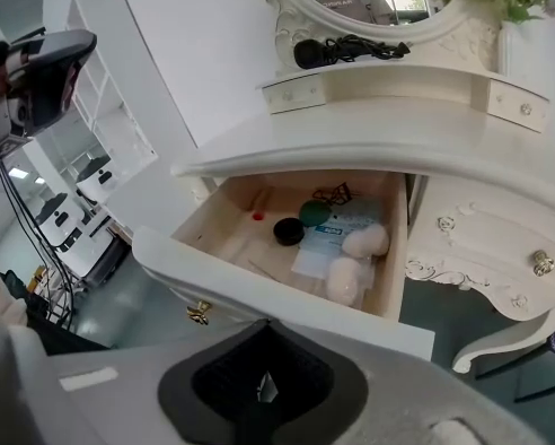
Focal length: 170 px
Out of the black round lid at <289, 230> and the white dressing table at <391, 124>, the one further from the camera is the black round lid.
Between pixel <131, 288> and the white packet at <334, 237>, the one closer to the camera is the white packet at <334, 237>.
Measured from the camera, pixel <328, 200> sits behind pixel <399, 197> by 12.7 cm.
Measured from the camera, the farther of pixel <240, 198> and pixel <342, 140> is pixel <240, 198>.
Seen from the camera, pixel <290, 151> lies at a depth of 20.1 cm.
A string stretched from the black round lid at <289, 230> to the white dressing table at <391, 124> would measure 21.5 cm.
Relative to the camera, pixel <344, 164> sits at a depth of 18.0 cm.
